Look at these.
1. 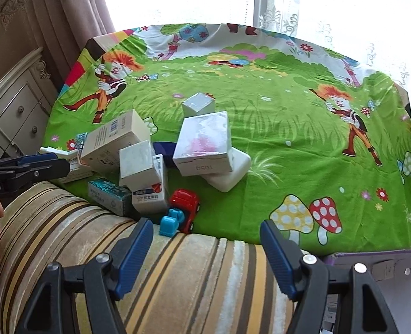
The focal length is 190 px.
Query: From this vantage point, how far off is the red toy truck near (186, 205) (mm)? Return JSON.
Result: {"result_mm": 217}
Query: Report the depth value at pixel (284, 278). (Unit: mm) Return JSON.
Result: {"result_mm": 70}
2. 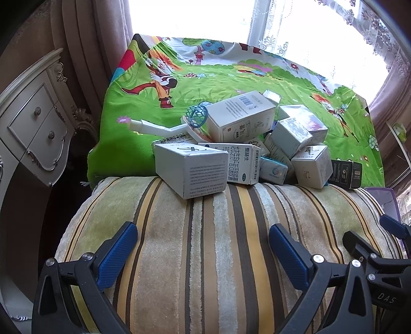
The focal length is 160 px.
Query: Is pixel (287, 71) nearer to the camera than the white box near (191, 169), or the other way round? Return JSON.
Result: {"result": "white box near (191, 169)"}
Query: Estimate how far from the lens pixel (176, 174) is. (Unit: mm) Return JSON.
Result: {"result_mm": 126}
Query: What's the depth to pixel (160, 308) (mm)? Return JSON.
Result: {"result_mm": 64}
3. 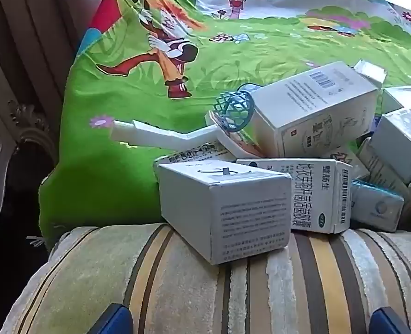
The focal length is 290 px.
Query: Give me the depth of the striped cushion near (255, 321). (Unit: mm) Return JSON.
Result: {"result_mm": 94}
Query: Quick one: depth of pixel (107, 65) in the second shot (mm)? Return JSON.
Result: {"result_mm": 399}
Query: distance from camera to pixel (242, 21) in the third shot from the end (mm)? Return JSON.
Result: {"result_mm": 551}
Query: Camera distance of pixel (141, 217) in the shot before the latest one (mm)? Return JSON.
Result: {"result_mm": 119}
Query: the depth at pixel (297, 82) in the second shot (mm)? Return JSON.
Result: {"result_mm": 475}
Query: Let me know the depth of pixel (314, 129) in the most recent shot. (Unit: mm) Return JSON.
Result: {"result_mm": 197}
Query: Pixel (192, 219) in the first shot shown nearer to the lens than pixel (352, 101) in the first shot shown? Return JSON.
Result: {"result": true}
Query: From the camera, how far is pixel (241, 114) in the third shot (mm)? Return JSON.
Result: {"result_mm": 207}
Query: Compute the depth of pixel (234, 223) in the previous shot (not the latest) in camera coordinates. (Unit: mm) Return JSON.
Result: {"result_mm": 111}
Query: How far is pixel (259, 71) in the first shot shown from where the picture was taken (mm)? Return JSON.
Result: {"result_mm": 428}
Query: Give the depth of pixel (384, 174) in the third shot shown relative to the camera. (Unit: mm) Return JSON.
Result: {"result_mm": 191}
